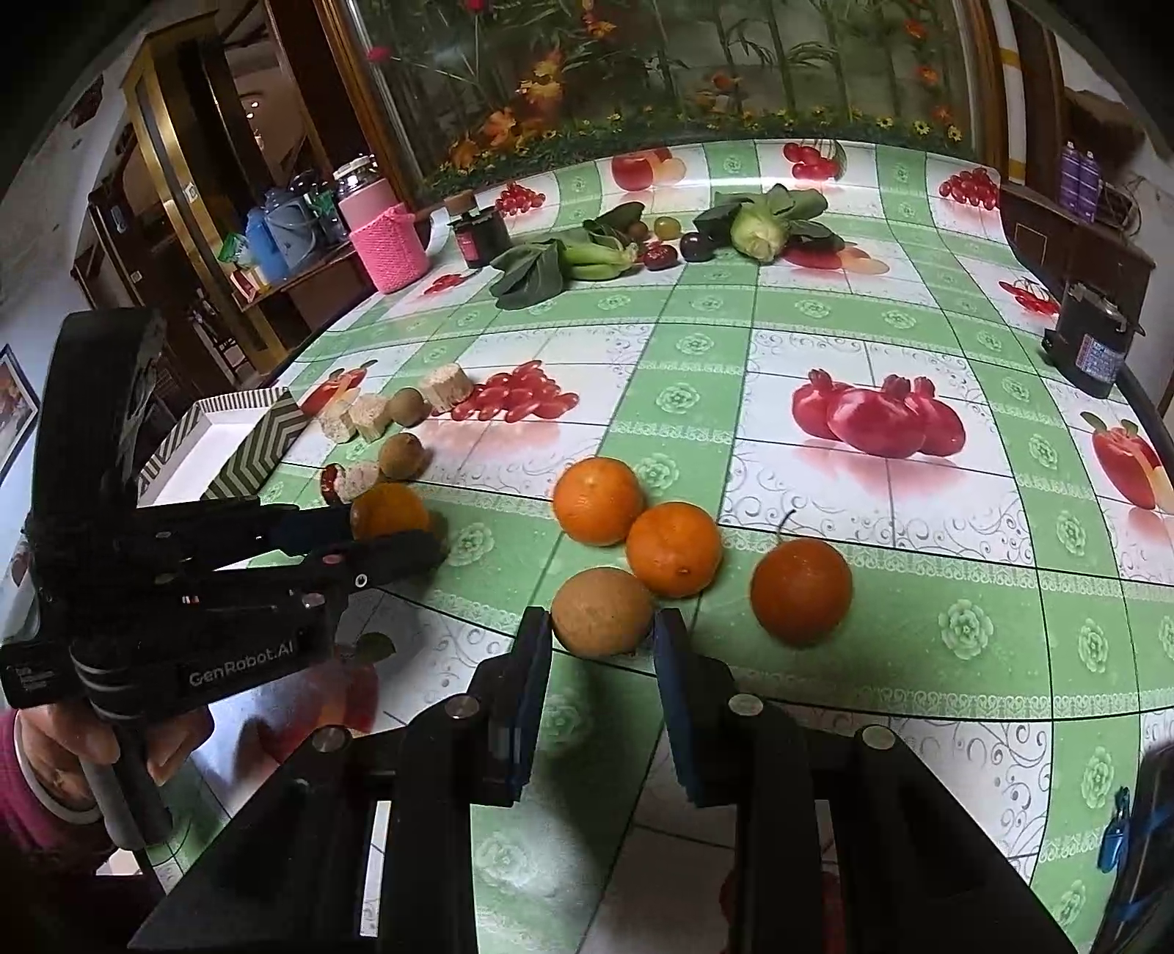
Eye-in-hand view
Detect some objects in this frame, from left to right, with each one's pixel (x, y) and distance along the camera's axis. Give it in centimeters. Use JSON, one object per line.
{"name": "beige food chunk", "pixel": [335, 421], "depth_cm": 25.9}
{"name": "beige food chunk", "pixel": [370, 414], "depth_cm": 25.4}
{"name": "beige food chunk", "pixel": [447, 386], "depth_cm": 24.6}
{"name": "black canister", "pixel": [481, 235], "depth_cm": 41.4}
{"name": "green leafy vegetable", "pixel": [532, 274], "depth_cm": 33.0}
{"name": "green leafy vegetable", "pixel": [607, 257], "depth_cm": 31.2}
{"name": "green leafy vegetable", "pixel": [615, 224], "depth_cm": 35.0}
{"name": "green leafy vegetable", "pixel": [759, 226], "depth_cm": 28.1}

